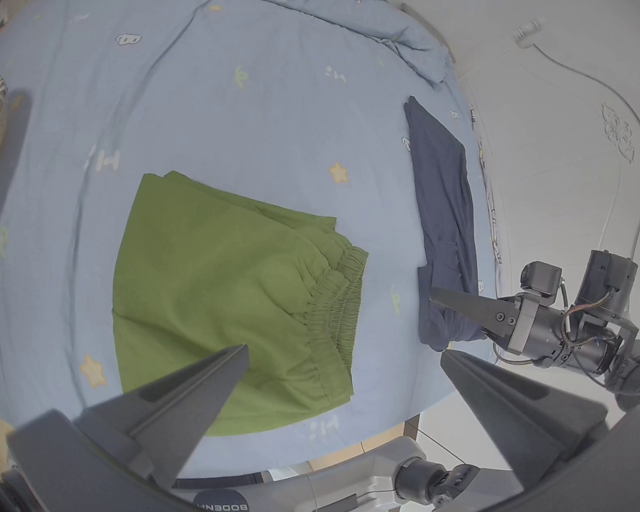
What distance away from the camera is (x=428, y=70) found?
0.508m

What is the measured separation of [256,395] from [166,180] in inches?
9.57

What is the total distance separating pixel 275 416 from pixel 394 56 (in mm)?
913

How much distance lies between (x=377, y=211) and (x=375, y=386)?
30.1 cm

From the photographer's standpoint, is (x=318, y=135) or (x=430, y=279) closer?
(x=318, y=135)

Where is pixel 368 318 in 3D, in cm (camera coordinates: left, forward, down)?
(-7.6, 32.1, 10.0)

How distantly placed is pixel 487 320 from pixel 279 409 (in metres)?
0.214

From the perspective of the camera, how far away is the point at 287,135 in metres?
0.290

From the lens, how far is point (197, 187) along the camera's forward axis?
0.711ft

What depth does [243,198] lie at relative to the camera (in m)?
0.248

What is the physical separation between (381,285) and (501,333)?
22.2 centimetres

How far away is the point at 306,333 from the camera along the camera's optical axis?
23.5cm

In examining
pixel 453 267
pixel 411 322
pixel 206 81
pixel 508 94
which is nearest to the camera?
pixel 206 81

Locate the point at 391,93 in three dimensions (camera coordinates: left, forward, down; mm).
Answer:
(-173, 428, -416)

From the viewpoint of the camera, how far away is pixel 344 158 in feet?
1.095

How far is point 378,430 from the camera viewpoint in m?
0.303

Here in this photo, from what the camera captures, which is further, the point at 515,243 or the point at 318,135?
the point at 515,243

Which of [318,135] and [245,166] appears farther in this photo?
[318,135]

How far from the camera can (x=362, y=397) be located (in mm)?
298

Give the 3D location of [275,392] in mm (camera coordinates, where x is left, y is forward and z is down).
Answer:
(48, 193, 139)

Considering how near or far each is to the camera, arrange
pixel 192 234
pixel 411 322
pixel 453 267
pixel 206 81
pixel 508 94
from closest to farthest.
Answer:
pixel 192 234 < pixel 206 81 < pixel 411 322 < pixel 453 267 < pixel 508 94

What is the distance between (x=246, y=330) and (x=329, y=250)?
129 millimetres

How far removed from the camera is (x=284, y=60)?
29.9 centimetres
